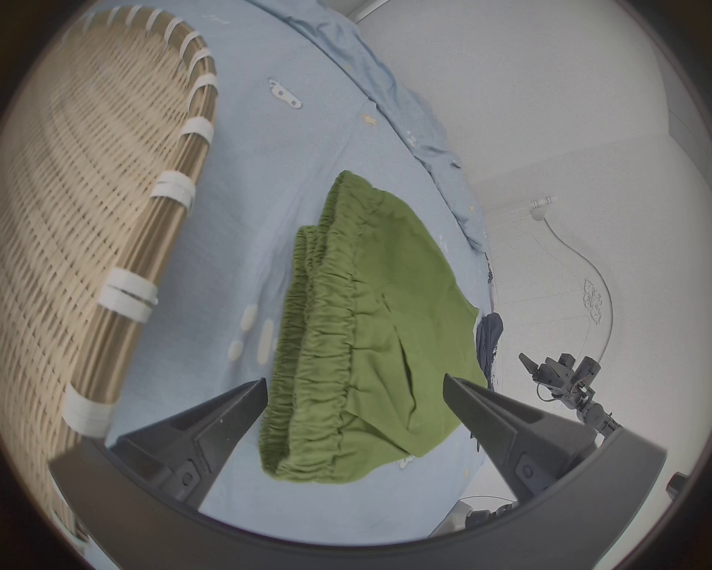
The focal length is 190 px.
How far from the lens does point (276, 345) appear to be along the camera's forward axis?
0.112 metres

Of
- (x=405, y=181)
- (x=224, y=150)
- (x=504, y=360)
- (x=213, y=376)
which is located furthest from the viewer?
(x=504, y=360)

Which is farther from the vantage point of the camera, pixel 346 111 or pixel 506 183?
pixel 506 183

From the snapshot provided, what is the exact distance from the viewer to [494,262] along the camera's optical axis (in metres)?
1.007

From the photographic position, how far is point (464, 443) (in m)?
0.368

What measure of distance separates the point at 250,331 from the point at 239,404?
48 mm

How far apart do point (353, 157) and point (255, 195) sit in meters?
0.161

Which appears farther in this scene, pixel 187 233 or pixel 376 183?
pixel 376 183

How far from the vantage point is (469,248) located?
70.9cm

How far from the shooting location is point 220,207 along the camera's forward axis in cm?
10.0

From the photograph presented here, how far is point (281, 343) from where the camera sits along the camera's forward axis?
0.360 feet

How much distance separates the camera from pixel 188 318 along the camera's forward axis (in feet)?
0.260

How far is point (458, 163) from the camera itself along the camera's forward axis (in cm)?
59.6

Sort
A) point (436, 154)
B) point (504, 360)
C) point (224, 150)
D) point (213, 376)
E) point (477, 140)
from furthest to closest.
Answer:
point (477, 140) > point (504, 360) > point (436, 154) > point (224, 150) > point (213, 376)

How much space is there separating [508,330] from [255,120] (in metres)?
1.175

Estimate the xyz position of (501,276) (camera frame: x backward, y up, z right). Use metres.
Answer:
(-0.948, 0.050, 0.840)

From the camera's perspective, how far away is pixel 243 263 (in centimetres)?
10.7

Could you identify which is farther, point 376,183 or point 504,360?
point 504,360

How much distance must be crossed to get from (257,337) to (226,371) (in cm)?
2.7

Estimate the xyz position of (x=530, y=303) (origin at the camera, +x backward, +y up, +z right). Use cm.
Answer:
(-77.7, -9.3, 90.2)

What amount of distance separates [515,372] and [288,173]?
1120 millimetres

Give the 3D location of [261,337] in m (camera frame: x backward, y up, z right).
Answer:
(-0.107, -0.032, -0.057)

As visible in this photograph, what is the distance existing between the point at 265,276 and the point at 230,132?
12.0 centimetres
